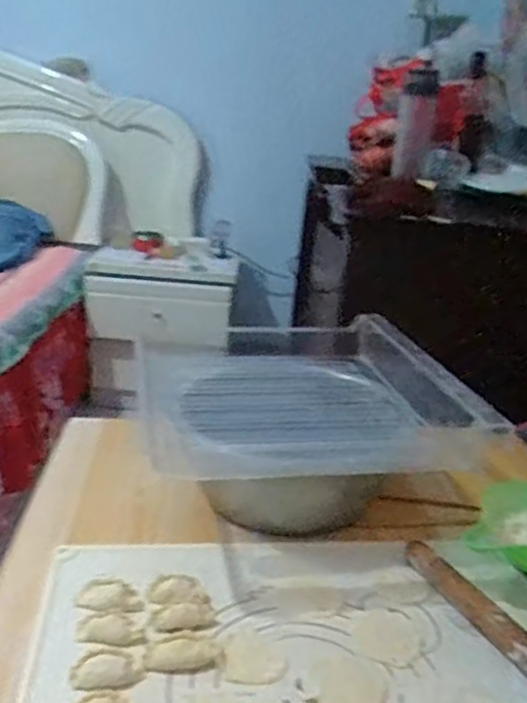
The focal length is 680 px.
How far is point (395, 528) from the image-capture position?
2.655 ft

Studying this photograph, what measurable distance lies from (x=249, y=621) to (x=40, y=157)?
194.4 cm

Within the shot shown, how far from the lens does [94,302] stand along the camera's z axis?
2022 mm

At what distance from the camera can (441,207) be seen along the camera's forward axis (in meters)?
1.562

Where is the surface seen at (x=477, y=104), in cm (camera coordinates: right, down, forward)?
(51.1, -59.0, 165.4)

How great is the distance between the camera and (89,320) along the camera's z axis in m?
2.050

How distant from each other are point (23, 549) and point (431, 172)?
118.1 cm

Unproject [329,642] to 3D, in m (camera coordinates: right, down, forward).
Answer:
(0.060, 0.265, 0.610)

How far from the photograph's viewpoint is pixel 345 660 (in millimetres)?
591

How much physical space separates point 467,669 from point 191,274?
158.9 cm

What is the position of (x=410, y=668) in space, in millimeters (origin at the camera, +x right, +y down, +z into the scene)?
(130, 281, 594)

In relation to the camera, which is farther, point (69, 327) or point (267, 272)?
point (267, 272)

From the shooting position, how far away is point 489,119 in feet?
5.327

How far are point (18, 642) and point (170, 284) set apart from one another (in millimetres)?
1509

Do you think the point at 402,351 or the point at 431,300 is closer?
the point at 402,351

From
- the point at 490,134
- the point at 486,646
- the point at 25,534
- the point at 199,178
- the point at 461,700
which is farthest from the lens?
the point at 199,178

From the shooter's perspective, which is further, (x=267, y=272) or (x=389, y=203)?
(x=267, y=272)

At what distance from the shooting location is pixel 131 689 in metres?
0.543

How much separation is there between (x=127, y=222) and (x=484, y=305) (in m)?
1.402

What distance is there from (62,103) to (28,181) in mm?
382

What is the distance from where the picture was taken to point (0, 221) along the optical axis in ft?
6.318

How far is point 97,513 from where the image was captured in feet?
2.590

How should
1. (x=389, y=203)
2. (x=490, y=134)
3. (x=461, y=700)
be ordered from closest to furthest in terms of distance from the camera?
(x=461, y=700)
(x=389, y=203)
(x=490, y=134)
